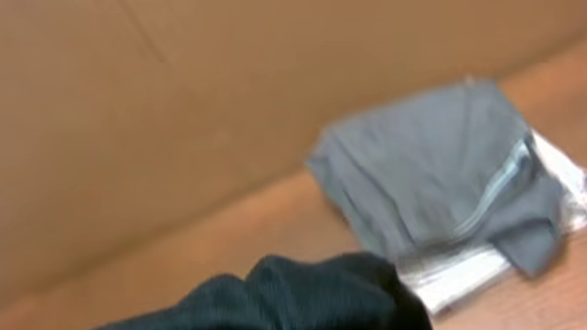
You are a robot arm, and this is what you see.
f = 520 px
I want the depth gap: how far behind point 82,5 is point 184,123, in centimetres?
about 15 centimetres
What is the Euclidean distance between point 298,240 and point 478,232, in centimetres?
about 27 centimetres
Could you tell me how far apart point 184,123 and point 123,187 really are, in centimetres?
about 15 centimetres
